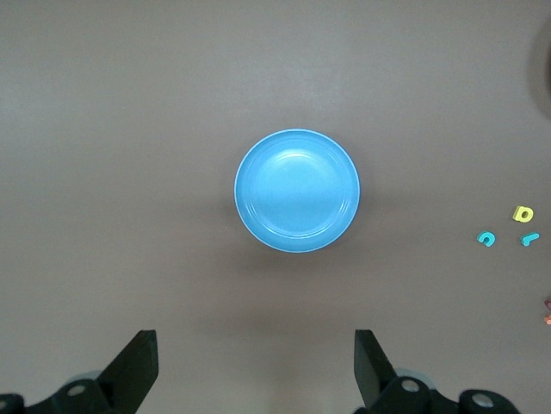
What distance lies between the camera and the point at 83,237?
23.19 inches

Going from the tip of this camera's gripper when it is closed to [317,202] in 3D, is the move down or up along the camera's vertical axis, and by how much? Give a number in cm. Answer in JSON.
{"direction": "up", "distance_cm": 7.6}

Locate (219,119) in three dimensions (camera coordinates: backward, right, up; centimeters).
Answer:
(-53.0, -9.4, 14.5)

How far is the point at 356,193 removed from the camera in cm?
52.4

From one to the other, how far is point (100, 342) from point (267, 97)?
549 millimetres

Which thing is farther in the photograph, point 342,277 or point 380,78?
point 342,277

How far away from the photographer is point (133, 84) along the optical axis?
0.527 meters

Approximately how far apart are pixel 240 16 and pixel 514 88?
42.3 cm

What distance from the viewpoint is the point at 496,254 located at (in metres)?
0.551

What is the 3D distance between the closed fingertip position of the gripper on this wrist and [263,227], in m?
0.390

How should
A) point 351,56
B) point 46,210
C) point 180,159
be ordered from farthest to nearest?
point 46,210, point 180,159, point 351,56

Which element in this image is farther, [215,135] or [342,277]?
[342,277]

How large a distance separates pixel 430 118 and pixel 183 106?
1.264ft

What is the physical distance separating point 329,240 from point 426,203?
16.9 centimetres

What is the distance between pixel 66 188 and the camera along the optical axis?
57.2 cm

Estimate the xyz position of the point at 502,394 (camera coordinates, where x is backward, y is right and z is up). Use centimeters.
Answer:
(-60.4, 40.9, -33.5)

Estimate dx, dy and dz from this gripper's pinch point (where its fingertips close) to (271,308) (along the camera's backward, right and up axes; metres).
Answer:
(-0.432, -0.001, -0.112)

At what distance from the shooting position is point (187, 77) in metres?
0.519

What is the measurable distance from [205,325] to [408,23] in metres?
0.597

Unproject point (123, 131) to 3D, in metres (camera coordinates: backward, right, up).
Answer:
(-0.544, -0.253, 0.130)

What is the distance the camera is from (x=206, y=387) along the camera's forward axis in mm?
642

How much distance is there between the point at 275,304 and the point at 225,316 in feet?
0.307

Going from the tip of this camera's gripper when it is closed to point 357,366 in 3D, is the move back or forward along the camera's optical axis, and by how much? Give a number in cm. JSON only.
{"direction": "back", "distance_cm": 1.8}

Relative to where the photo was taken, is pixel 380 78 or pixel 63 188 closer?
pixel 380 78

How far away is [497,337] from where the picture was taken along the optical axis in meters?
0.581

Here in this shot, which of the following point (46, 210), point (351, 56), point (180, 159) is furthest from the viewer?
point (46, 210)

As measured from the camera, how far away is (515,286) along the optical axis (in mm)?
560
